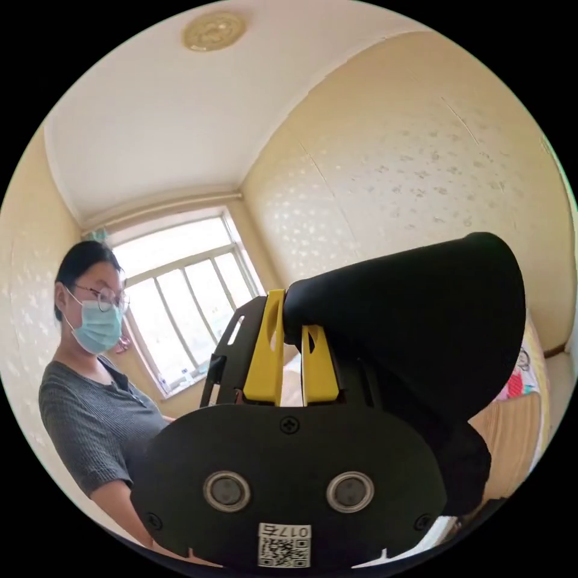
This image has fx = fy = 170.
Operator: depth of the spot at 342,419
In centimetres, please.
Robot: 4 centimetres.
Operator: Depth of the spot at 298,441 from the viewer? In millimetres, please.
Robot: 40 millimetres.
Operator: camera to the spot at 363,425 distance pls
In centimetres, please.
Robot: 4 centimetres.
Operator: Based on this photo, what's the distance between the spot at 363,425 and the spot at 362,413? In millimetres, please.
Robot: 4 millimetres.
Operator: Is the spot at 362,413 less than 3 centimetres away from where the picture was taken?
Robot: No.
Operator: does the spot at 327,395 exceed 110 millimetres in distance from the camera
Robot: No.
